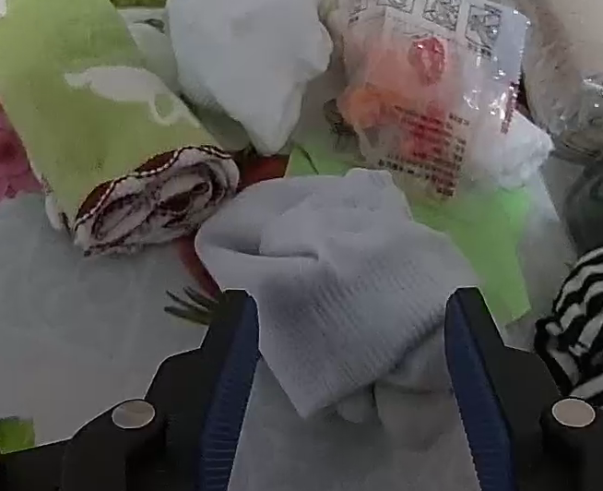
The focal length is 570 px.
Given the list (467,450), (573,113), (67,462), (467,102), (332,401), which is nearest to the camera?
(67,462)

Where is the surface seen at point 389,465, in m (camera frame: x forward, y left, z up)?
(0.156, -0.024, -0.065)

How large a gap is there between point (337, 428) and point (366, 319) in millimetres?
46

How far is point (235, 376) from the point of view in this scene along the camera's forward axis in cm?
10.0

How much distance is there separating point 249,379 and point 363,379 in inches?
1.37

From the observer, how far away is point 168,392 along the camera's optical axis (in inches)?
3.55

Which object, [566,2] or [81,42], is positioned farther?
[566,2]

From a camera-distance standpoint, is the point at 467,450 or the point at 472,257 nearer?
the point at 467,450

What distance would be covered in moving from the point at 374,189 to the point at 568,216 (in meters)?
0.122

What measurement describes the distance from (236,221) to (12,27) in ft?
0.325

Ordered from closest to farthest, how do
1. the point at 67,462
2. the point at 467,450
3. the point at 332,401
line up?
the point at 67,462 < the point at 332,401 < the point at 467,450

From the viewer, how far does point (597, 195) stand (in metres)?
0.213

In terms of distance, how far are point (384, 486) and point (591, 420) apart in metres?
0.090

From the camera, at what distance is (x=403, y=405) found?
13.6 centimetres

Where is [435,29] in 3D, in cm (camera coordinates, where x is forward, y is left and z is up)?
(18.2, -4.6, 7.4)

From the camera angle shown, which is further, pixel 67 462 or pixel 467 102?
pixel 467 102

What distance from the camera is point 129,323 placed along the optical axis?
0.513 feet

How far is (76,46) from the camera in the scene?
0.535ft

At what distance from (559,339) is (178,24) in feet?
0.542

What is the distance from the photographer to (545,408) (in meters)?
0.083

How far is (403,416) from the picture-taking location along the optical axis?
13.6cm

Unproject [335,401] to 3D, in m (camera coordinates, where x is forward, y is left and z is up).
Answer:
(0.139, -0.008, -0.039)

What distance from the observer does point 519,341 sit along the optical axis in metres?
0.190
